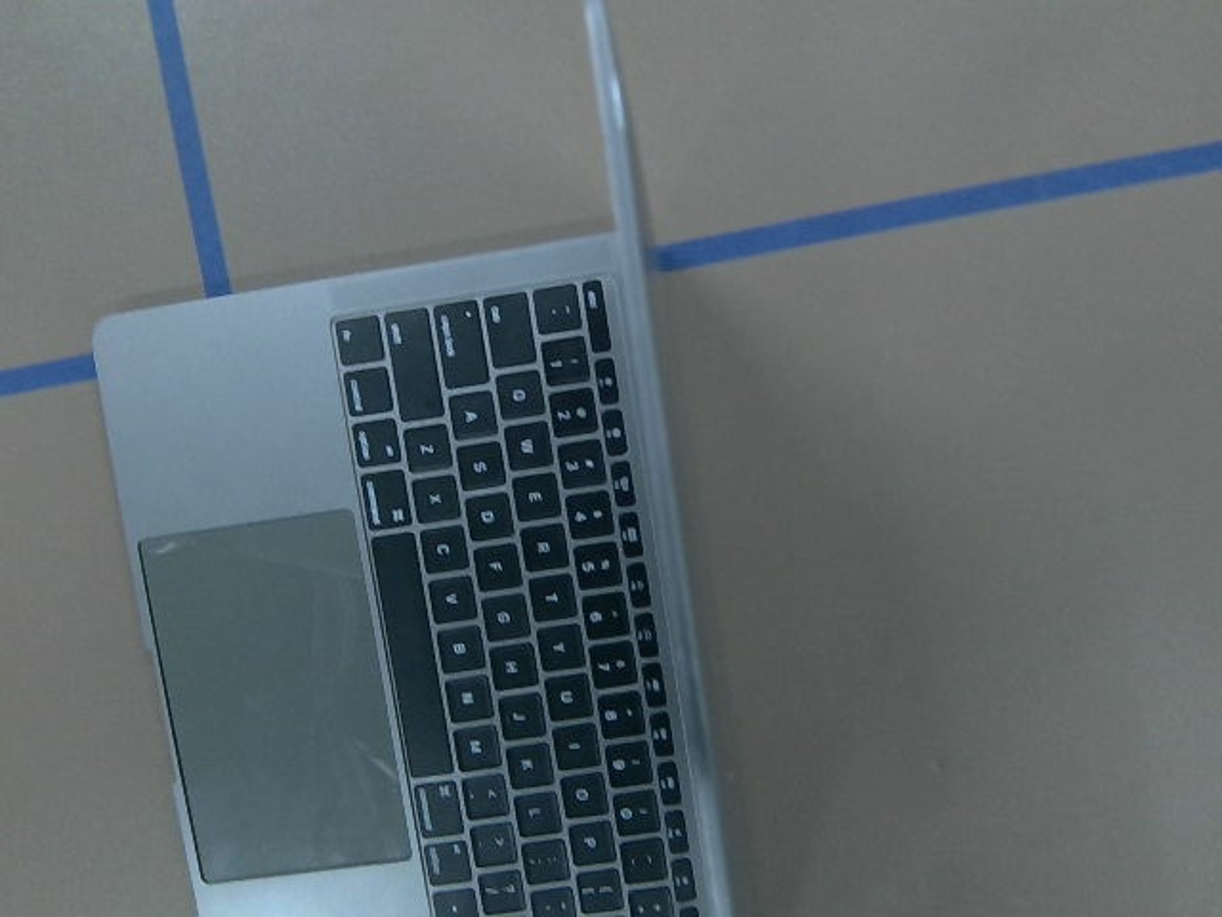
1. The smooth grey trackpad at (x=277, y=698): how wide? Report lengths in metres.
Roughly 0.085 m
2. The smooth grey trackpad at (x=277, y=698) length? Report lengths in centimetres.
Roughly 13.8 cm
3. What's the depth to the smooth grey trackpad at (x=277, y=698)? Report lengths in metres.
Roughly 0.345 m
